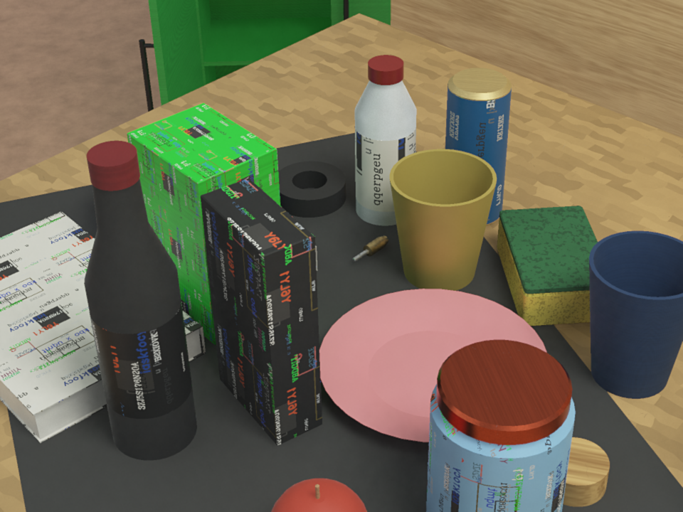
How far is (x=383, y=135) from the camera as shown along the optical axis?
3.232 feet

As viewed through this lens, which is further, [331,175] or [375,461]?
[331,175]

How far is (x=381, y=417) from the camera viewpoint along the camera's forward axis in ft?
2.712

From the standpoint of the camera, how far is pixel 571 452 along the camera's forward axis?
78.5 centimetres

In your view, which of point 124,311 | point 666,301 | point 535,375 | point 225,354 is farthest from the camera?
point 225,354

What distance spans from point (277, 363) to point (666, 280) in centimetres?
29.6

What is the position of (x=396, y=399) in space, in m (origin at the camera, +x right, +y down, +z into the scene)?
(0.040, 0.105, 0.854)

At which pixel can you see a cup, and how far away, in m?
[441,228], 0.911 m

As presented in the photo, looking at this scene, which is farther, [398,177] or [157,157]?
[398,177]

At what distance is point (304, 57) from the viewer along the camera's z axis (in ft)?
4.289

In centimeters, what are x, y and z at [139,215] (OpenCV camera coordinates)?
(-12.4, -2.5, 71.9)

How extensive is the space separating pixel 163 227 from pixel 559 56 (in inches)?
23.29

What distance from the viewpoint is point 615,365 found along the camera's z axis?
0.839 m

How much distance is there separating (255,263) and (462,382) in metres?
0.153

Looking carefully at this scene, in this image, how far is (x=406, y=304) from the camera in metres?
0.928

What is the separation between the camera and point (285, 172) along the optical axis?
1079 mm

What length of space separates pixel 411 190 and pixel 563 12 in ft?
1.361

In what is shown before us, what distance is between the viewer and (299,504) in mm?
705
